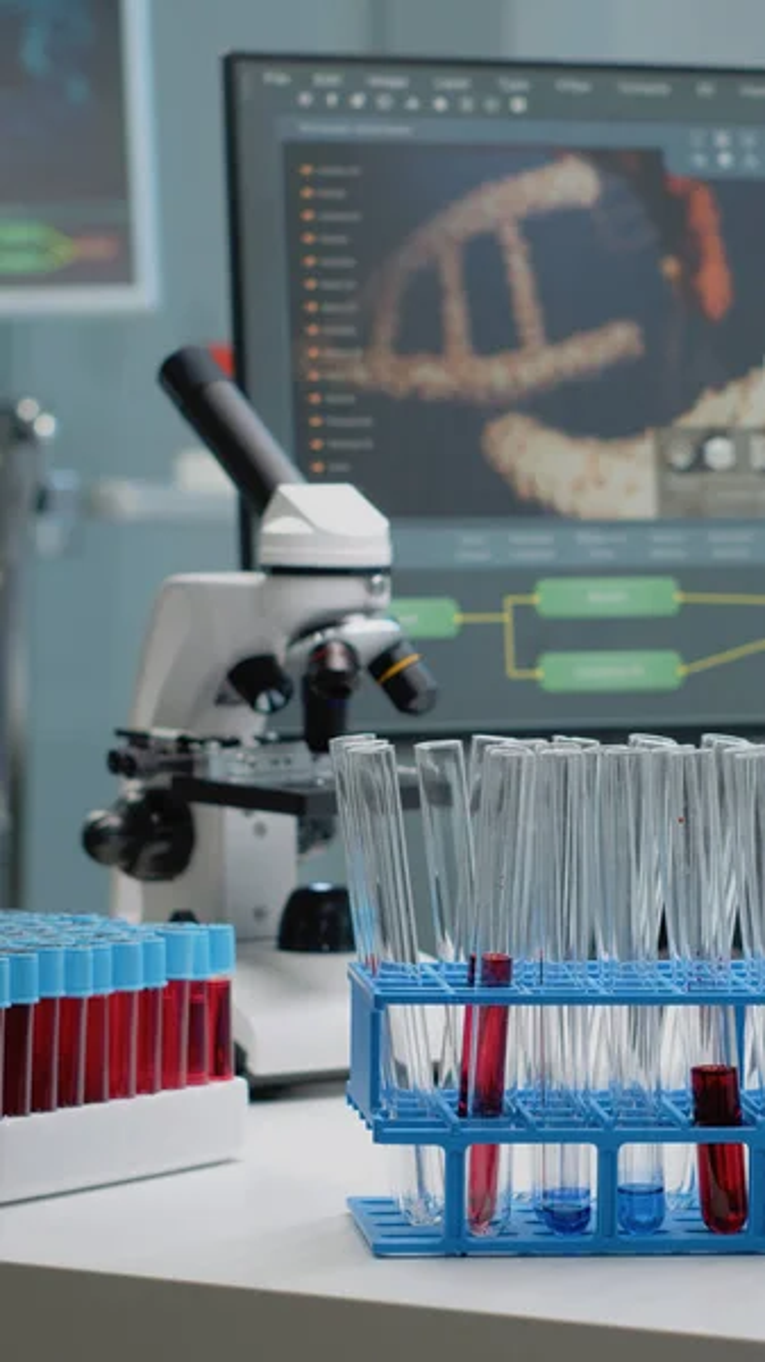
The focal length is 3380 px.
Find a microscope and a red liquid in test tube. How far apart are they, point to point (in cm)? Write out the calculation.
Microscope: at (221, 736), depth ≈ 141.6 cm
Red liquid in test tube: at (484, 1086), depth ≈ 106.5 cm
Offset across the image ≈ 14.4 cm
Depth offset = 141.6 − 106.5 = 35.1 cm
Total distance = √(offset across the image² + depth offset²) = √(14.4² + 35.1²) = 37.9 cm
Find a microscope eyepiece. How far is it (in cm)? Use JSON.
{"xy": [228, 425], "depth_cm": 143.6}
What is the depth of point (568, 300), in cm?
154.7
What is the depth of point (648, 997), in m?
1.059
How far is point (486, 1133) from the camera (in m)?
1.050
